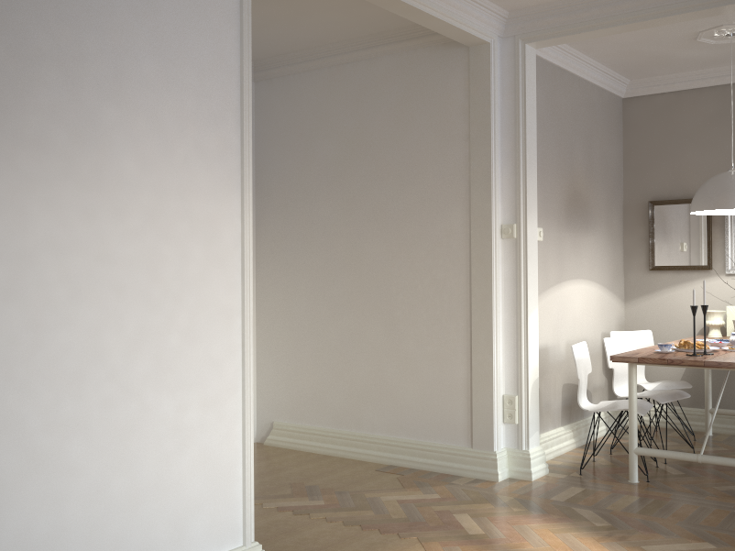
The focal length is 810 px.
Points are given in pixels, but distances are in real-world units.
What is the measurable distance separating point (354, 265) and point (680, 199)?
108 inches

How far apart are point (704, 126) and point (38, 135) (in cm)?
528

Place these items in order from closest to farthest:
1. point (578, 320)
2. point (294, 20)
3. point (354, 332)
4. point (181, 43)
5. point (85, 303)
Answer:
1. point (85, 303)
2. point (181, 43)
3. point (294, 20)
4. point (354, 332)
5. point (578, 320)

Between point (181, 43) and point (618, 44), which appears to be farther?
point (618, 44)

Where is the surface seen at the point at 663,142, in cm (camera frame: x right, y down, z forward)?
(237, -106, 646)

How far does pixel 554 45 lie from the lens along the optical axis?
193 inches

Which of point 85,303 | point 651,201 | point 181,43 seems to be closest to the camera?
point 85,303

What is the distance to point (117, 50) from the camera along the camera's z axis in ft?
8.99

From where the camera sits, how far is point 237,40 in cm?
318

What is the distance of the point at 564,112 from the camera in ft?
18.7

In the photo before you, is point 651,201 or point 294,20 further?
point 651,201

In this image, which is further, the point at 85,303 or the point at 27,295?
the point at 85,303

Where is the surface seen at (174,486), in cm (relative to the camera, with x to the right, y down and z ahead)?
(-69, 75, 292)

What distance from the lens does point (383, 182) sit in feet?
17.5

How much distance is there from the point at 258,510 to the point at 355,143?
2482 mm

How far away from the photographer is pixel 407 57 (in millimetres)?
5214

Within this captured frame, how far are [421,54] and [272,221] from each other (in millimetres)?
1641

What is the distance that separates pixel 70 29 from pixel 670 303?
17.0 ft

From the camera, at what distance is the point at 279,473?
200 inches

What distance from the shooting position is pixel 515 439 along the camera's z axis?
491cm

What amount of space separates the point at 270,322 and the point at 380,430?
1199 mm

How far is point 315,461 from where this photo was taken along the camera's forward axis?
538 centimetres

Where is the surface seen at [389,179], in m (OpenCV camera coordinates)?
(0.14, -0.63, 5.30)
